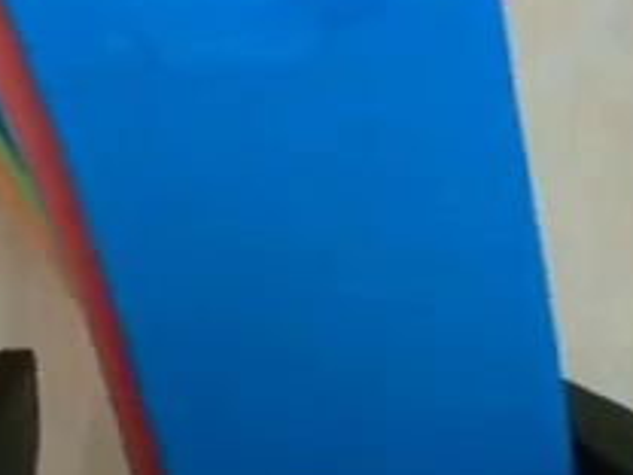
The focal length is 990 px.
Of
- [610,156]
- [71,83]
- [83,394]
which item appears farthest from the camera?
[610,156]

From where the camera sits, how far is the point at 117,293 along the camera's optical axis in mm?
69

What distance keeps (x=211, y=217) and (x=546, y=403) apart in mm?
30

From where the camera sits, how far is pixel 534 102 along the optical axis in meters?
0.159

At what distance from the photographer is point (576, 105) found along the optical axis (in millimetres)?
161

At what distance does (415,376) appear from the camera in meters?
0.076

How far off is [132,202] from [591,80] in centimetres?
11.0

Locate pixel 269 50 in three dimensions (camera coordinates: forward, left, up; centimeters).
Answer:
(7.1, 0.4, 1.3)

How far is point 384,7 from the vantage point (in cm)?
7.4

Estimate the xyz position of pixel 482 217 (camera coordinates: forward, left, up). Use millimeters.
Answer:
(77, -12, 2)

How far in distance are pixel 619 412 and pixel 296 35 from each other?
4.6 centimetres

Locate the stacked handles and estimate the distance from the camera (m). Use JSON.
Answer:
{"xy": [330, 275], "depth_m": 0.074}

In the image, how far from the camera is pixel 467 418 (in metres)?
0.078

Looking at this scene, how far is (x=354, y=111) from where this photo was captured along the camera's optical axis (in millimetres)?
74

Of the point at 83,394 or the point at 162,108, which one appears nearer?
the point at 162,108

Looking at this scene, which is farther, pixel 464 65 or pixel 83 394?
pixel 83 394

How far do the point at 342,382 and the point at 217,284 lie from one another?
0.039 feet

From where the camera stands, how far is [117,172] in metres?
0.069
